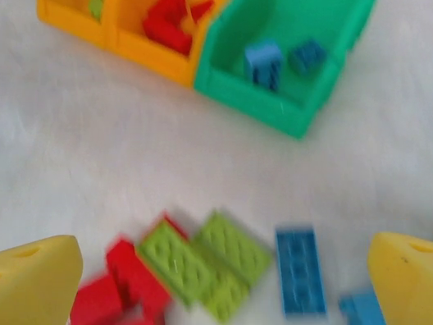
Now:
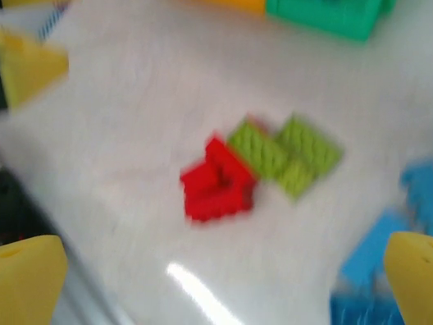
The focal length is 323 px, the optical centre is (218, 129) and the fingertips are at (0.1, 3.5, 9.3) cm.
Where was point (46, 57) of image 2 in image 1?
out of view
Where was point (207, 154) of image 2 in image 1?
[108, 265]
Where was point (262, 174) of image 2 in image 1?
[185, 296]
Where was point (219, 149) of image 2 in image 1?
[126, 261]
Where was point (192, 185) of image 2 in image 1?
[84, 314]
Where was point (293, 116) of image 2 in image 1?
[215, 211]
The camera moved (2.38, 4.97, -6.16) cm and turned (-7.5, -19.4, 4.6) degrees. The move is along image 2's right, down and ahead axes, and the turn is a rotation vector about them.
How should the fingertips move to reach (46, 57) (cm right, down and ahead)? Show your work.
Same point in image 1: out of view, so can't triangulate
Estimated depth ~ 16.9 cm
Right of the camera = (x - centre x) * depth / focal length = (46 - 218) * 16.9 / 323 = -9.0 cm
Down from the camera = (y - centre y) * depth / focal length = (57 - 129) * 16.9 / 323 = -3.8 cm
Offset = (right, down, depth) - fingertips = (-9.0, -3.8, 16.9) - (0.1, 3.5, 9.3) = (-9.1, -7.3, 7.6) cm
Between the fingers? no
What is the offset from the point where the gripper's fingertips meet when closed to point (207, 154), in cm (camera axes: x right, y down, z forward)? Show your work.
Same point in image 1: (108, 265)
Lens distortion: small
Corrected for the turn = (108, 265) rotated by (7.5, 19.4, -4.6) degrees = (232, 216)
Shift in y = 216 - 154 = 62 px
Pixels from centre = 216 - 129 = 87 px
Depth = (focal length * move down - pixels from centre * move ahead) / shift = (323 * 4.97 - 87 * (-6.16)) / 62 = (1605.31 - (-535.92)) / 62 = 2141.23 / 62 = 34.5 cm
Right of the camera = (x - centre x) * depth / focal length = (207 - 218) * 34.5 / 323 = -1.2 cm
Down from the camera = (y - centre y) * depth / focal length = (154 - 129) * 34.5 / 323 = 2.7 cm
Offset = (right, down, depth) - fingertips = (-1.2, 2.7, 34.5) - (0.1, 3.5, 9.3) = (-1.3, -0.8, 25.2) cm
Between the fingers? no
